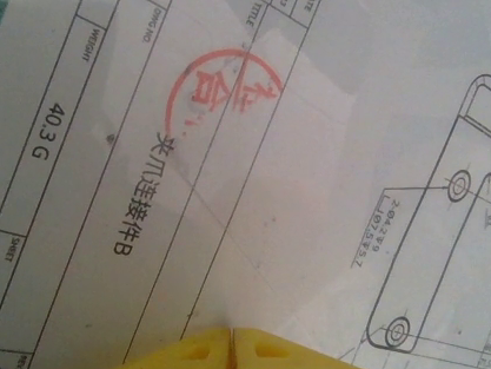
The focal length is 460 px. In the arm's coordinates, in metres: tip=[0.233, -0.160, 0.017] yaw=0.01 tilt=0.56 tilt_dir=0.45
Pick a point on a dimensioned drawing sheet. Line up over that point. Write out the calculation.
Dimensioned drawing sheet: at (303, 119)
Spot straight below the gripper: (232, 351)
Gap right in the image ≈ 0.015 m
Gap up in the image ≈ 0.046 m
Image right, in the arm's axes = (cos(yaw), sin(yaw)) = (cos(0.01), sin(0.01)) = (1.000, 0.010)
Image up, in the arm's axes = (-sin(yaw), cos(yaw)) = (-0.010, 1.000)
Move = gap right × image right + gap up × image up = 0.015 × (1.000, 0.010) + 0.046 × (-0.010, 1.000) = (0.015, 0.046) m
Goal = tip + move = (0.233, -0.160) + (0.015, 0.046) = (0.248, -0.114) m
Length of the move = √(0.015² + 0.046²) = 0.048 m
Already lined up (within 0.02 m)? 0.048 ≥ 0.02, so no
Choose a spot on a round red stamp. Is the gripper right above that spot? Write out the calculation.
Round red stamp: at (227, 79)
Spot straight below the gripper: (232, 351)
Gap right in the image ≈ 0.000 m
Gap up in the image ≈ 0.054 m
Image right, in the arm's axes = (cos(yaw), sin(yaw)) = (cos(0.01), sin(0.01)) = (1.000, 0.010)
Image up, in the arm's axes = (-sin(yaw), cos(yaw)) = (-0.010, 1.000)
Move = gap right × image right + gap up × image up = 0.000 × (1.000, 0.010) + 0.054 × (-0.010, 1.000) = (-0.001, 0.054) m
Goal = tip + move = (0.233, -0.160) + (-0.001, 0.054) = (0.232, -0.106) m
Length of the move = √((-0.001)² + 0.054²) = 0.054 m
Lined up (within 0.02 m)? 0.054 ≥ 0.02, so no
